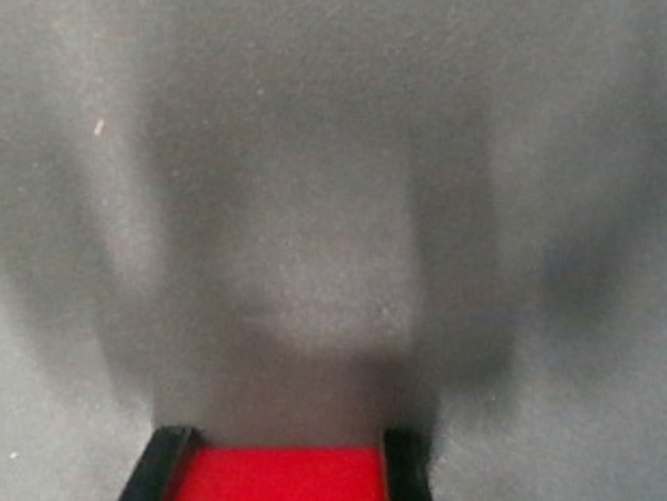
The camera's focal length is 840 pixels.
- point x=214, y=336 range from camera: 14.8 centimeters
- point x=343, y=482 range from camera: 14.6 centimeters
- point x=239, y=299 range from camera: 14.5 centimeters
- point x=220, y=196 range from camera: 13.8 centimeters
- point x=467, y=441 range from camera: 15.6 centimeters
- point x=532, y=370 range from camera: 15.1 centimeters
